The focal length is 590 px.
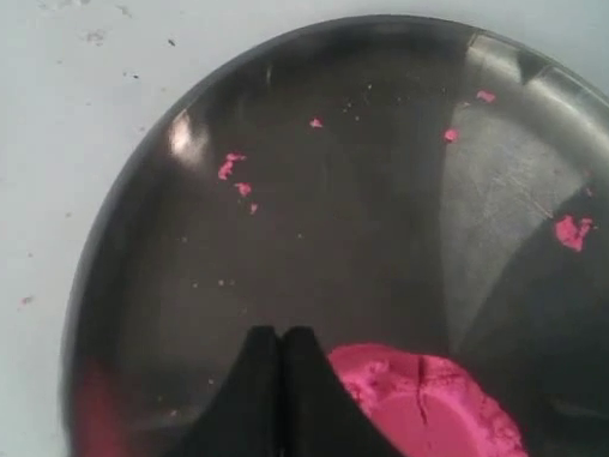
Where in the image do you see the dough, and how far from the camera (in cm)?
(432, 408), 17.8 cm

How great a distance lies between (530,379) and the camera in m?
0.233

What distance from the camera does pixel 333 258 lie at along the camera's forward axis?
219 millimetres

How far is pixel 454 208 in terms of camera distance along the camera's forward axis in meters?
0.243

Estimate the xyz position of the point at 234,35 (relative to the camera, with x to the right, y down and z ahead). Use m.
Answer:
(-0.028, -0.077, 0.234)

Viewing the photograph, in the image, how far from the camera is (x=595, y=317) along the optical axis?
250mm

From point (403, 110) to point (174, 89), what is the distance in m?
0.094

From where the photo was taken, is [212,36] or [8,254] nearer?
[8,254]

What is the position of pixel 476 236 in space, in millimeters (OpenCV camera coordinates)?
(69, 3, 243)

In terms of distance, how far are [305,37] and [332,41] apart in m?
0.012

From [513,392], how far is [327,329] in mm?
76

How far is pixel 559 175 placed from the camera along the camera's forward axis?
0.264 m

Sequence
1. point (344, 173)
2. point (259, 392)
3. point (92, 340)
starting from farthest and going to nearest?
point (344, 173), point (92, 340), point (259, 392)

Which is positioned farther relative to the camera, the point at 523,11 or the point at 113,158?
the point at 523,11

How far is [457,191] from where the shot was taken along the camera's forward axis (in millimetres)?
246

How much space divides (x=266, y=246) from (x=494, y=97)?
125 mm

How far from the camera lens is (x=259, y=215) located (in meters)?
0.214

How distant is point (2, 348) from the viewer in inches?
7.03
